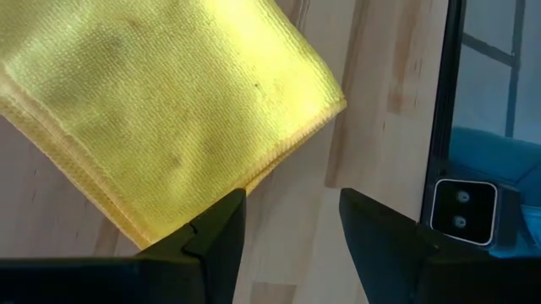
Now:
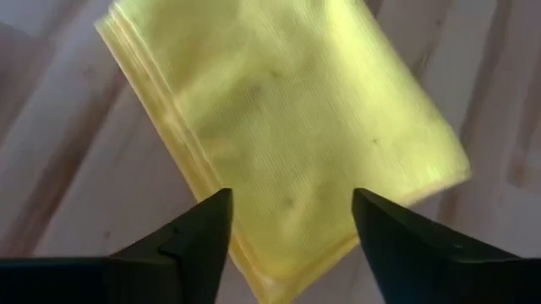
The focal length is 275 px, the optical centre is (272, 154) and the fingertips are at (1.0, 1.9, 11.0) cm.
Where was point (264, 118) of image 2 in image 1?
[130, 74]
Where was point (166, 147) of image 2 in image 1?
[10, 122]
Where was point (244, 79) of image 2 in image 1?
[95, 32]
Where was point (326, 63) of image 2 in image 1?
[194, 7]
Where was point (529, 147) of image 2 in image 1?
[404, 77]
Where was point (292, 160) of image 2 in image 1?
[171, 117]
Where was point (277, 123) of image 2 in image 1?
[147, 79]
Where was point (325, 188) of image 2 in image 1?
[211, 140]
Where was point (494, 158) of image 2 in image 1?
[375, 91]
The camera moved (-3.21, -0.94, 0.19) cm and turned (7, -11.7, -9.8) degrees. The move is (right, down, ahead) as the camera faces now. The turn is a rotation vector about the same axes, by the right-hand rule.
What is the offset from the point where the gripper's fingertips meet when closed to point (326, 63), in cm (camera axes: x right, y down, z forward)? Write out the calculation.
In image 1: (194, 7)
Lens distortion: small
With the camera's turn undone = (194, 7) rotated by (-7, 11.7, 9.8) degrees = (276, 45)
Parallax in x = 276 − 326 = -50 px
Pixels from centre = 276 − 272 = 4 px
Depth = (focal length × move right − pixels from centre × move ahead) / parallax = (275 × (-3.21) − 4 × 0.19) / (-50) = (-882.75 − 0.76) / (-50) = -883.51 / (-50) = 17.7 cm
Right of the camera = (x − centre x) × depth / focal length = (326 − 272) × 17.7 / 275 = 3.5 cm
Down from the camera = (y − centre y) × depth / focal length = (63 − 154) × 17.7 / 275 = -5.9 cm
From the fingertips = (right, down, depth) − fingertips = (3.5, -5.9, 17.7) − (1.0, 1.9, 11.0) = (2.5, -7.8, 6.7) cm
Between the fingers? no
